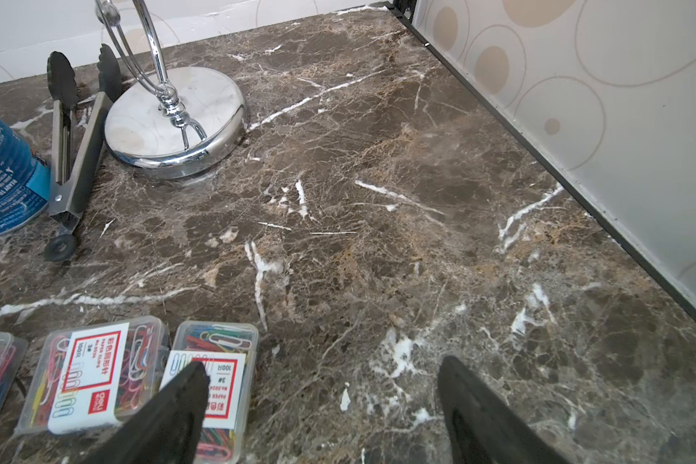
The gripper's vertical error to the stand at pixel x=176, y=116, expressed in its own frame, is 4.7 cm up.
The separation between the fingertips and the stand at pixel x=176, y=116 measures 28.1 cm.
